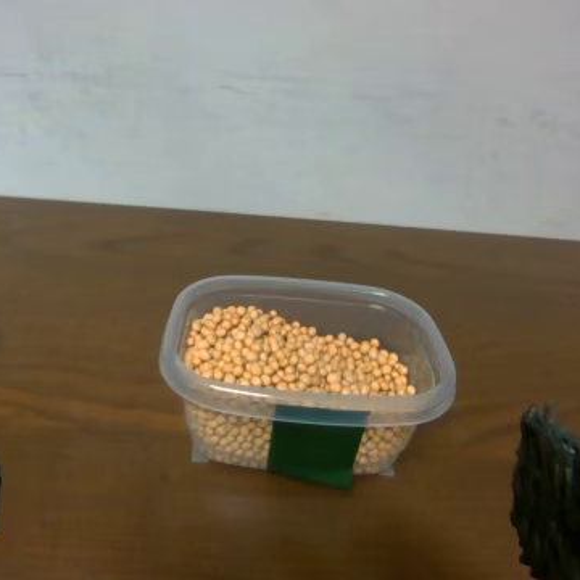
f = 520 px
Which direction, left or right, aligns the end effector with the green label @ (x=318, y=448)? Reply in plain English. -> The answer is right.
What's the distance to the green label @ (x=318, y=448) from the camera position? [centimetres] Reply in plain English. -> Depth: 27.4 cm.
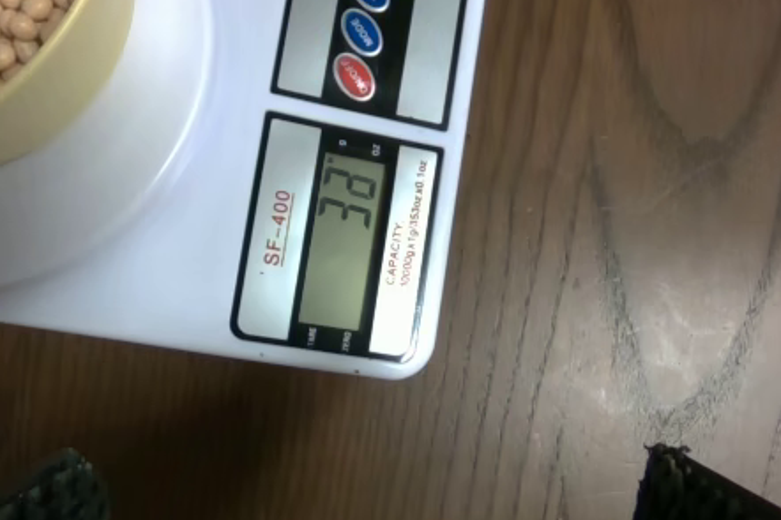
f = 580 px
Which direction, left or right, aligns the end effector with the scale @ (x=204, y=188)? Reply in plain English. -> The answer is left.
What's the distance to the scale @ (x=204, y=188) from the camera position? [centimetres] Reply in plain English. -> Depth: 16.7 cm.
